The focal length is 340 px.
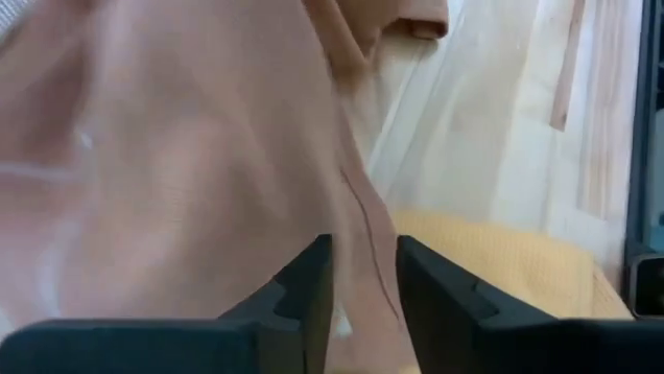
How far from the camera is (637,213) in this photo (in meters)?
0.259

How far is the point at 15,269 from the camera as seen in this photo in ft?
0.573

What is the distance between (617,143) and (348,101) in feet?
0.762

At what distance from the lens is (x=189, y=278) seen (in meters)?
0.184

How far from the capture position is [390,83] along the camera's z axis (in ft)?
0.854

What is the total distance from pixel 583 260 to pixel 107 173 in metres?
0.317

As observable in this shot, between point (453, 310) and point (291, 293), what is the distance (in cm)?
3.2

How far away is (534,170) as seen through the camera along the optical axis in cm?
25.6

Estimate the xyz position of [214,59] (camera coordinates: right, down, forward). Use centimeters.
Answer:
(-7.3, -7.9, 21.0)

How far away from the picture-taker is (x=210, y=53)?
0.210m

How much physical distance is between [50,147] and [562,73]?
39.2cm

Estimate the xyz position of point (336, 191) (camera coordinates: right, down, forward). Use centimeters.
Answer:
(0.3, 0.3, 21.6)

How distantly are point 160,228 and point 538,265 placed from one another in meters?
0.240

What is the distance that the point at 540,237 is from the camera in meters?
0.235

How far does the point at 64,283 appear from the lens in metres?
0.175

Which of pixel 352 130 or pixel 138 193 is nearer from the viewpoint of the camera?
pixel 138 193

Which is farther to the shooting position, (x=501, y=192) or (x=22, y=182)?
(x=501, y=192)

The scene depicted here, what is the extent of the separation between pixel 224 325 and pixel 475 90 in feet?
0.936

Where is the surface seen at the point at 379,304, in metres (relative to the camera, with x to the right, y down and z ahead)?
(0.028, 0.069, 0.196)

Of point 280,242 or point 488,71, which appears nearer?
point 280,242

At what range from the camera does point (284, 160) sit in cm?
21.3
